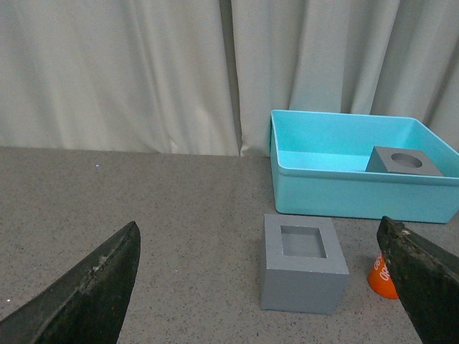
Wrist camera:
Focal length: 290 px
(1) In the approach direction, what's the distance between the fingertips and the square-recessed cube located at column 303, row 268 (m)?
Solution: about 0.143 m
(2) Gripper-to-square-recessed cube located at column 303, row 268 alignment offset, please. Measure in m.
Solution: right: 0.072 m / down: 0.178 m
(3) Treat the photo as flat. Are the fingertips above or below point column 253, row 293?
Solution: above
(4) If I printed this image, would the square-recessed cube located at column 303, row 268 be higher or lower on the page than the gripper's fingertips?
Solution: lower
